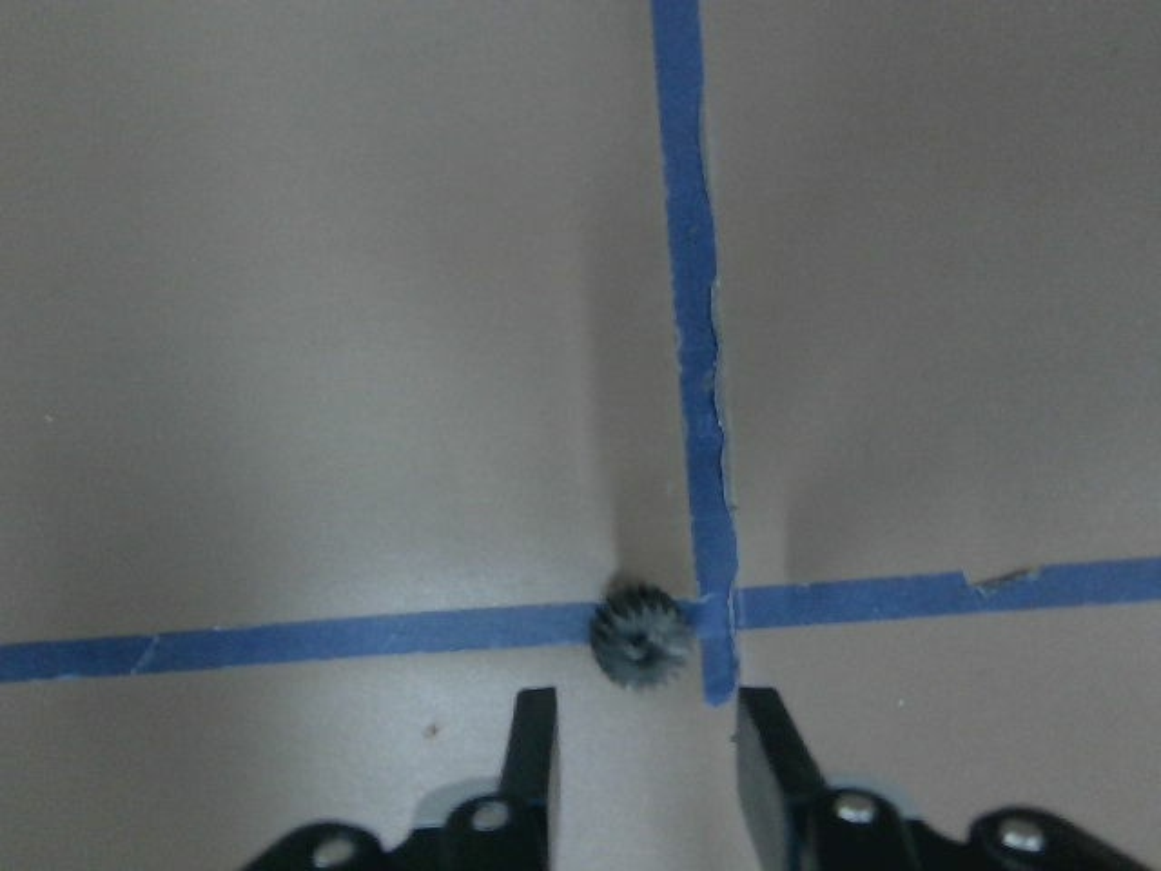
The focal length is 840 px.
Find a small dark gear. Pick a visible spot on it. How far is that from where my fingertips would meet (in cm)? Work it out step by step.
Where the fingertips would meet: at (648, 745), depth ≈ 16.0 cm
Small dark gear: at (639, 630), depth ≈ 19.1 cm
Ahead = object depth - fingertip depth = 19.1 - 16.0 = 3.1 cm
Right of the fingertips ≈ 0.0 cm
Down from the fingertips ≈ -1.4 cm
Distance = sqrt(ahead^2 + right^2 + down^2) = sqrt(3.1^2 + 0.0^2 + (-1.4)^2) = 3.4 cm
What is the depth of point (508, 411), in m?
0.189
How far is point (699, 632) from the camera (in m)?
0.193
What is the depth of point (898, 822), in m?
0.110
